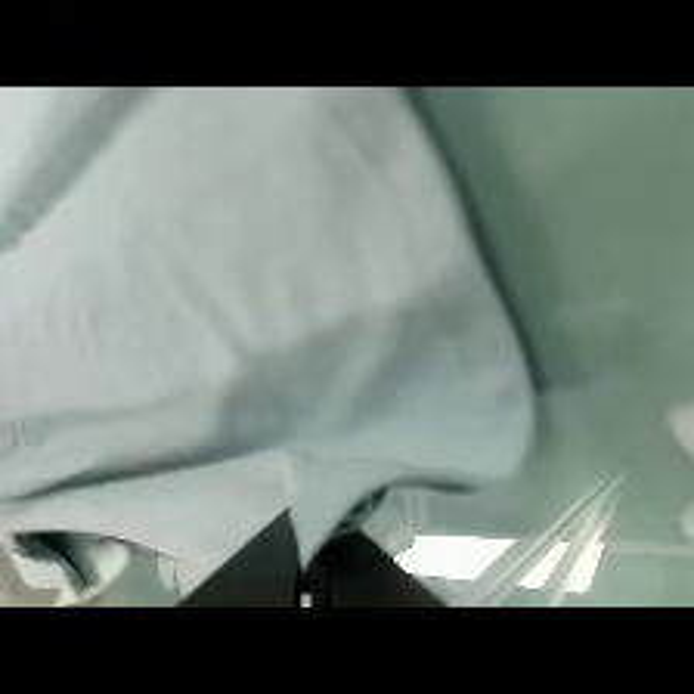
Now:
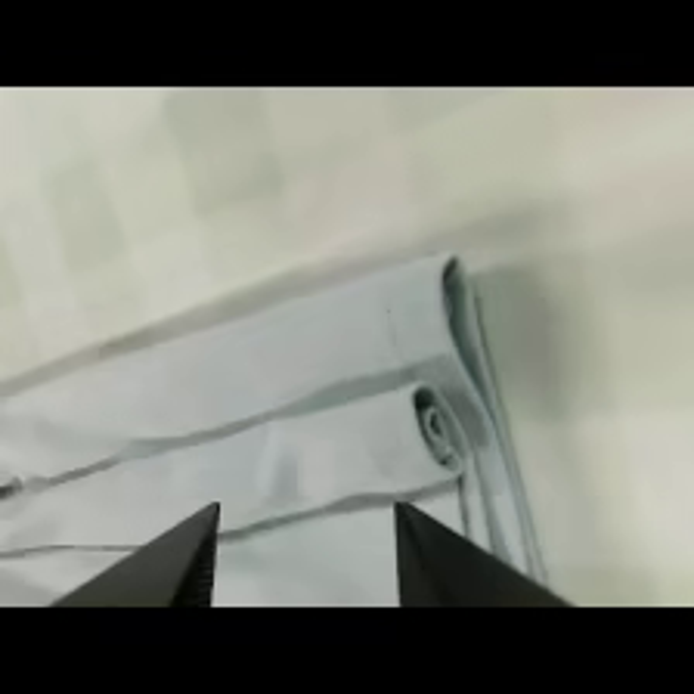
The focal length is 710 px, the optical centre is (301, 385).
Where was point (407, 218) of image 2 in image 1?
out of view
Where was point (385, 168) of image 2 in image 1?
out of view
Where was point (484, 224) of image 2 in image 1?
out of view
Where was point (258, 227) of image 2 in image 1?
out of view
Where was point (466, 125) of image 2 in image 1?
out of view
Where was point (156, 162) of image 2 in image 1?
out of view
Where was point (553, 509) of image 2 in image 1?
out of view
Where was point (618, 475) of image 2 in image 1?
out of view
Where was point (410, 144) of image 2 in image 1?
out of view
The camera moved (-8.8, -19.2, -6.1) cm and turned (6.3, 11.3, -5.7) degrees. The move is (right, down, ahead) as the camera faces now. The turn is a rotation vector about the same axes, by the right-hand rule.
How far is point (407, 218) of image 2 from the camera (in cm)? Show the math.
In image 1: out of view, so can't triangulate
Estimated depth ≈ 19.7 cm
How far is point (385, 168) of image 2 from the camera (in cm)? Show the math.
In image 1: out of view, so can't triangulate
Estimated depth ≈ 19.7 cm
